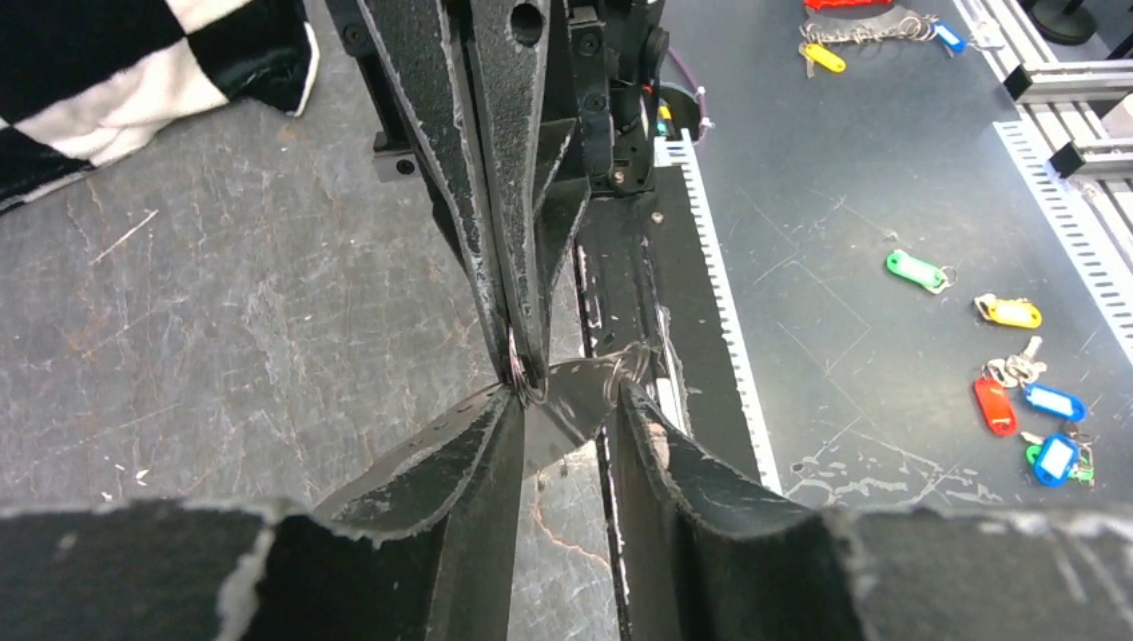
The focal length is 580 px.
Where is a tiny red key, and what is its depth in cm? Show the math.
Location: (993, 399)
Opposite edges: (985, 377), (1007, 436)
Size in pixels = √((1007 - 985)² + (436 - 377)²) = 63 px
True size ≈ 4.9 cm
Depth = focal length × true size / size in pixels = 580 × 4.9 / 63 = 45.1 cm
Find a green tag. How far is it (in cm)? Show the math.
Location: (910, 267)
Opposite edges: (888, 256), (946, 285)
Size in pixels = √((946 - 888)² + (285 - 256)²) = 65 px
True size ≈ 5.5 cm
Depth = focal length × true size / size in pixels = 580 × 5.5 / 65 = 49.1 cm
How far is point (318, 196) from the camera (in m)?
0.527
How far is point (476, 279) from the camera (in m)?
0.133
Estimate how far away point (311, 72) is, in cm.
57.1
